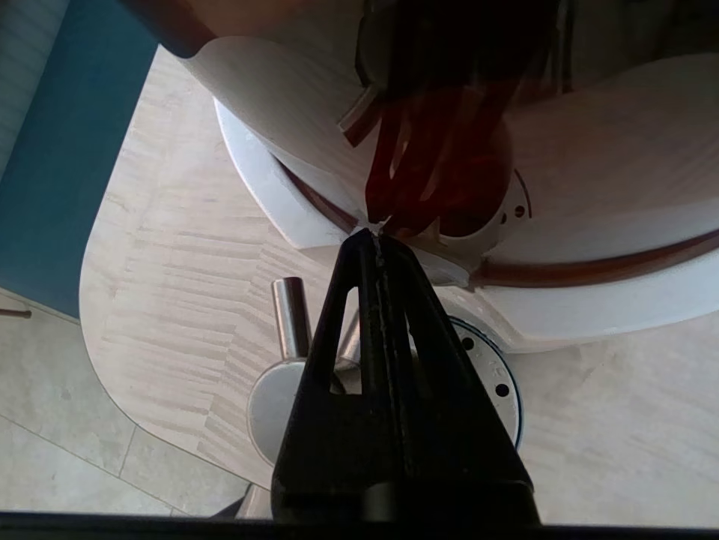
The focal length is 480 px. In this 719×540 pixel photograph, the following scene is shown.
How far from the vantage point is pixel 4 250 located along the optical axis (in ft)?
2.91

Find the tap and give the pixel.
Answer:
[291,316]

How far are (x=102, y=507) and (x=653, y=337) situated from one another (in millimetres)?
1375

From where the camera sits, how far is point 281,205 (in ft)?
0.51

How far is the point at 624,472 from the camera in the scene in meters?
0.31

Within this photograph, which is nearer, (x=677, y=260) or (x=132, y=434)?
(x=677, y=260)

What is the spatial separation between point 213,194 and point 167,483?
1.02 m

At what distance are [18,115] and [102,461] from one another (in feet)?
2.88

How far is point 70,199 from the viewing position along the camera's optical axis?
2.812 feet

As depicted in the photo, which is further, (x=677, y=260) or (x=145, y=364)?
(x=145, y=364)

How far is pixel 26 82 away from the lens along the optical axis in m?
0.94

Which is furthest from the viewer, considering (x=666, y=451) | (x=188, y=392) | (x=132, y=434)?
(x=132, y=434)

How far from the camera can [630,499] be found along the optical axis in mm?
306

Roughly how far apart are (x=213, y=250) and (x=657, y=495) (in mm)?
364

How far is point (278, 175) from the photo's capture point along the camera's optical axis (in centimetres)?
15.8

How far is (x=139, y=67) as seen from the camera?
33.97 inches

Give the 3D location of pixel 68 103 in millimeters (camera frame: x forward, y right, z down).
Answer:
(902, -569, -325)

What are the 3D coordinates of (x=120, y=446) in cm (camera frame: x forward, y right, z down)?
(122.7, -63.0, 46.4)
